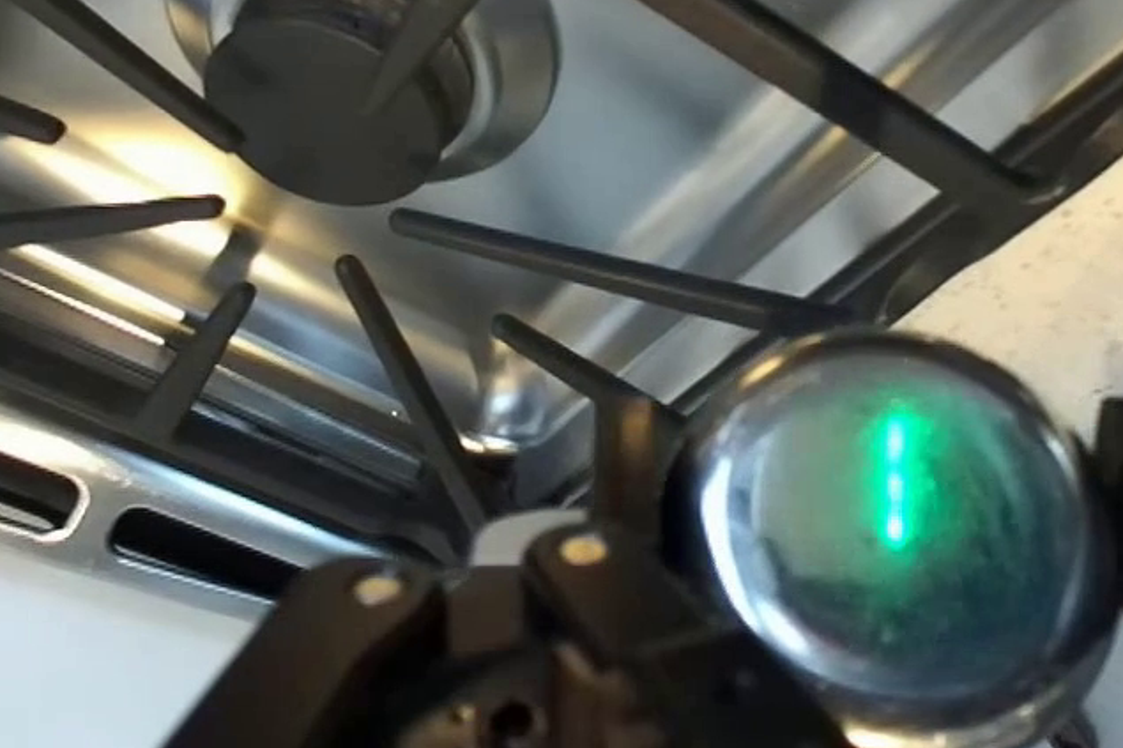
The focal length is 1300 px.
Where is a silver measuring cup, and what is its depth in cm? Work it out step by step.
Location: (837, 575)
Edge pixels: (750, 369), (1075, 702)
Size in the image = √((1075 - 750)² + (702 - 369)²) = 465 px
Actual size ≈ 5.4 cm
Depth = focal length · actual size / size in the image = 1300 · 5.4 / 465 = 15.1 cm
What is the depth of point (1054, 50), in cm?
30.2
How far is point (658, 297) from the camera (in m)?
0.345
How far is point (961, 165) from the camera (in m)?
0.302
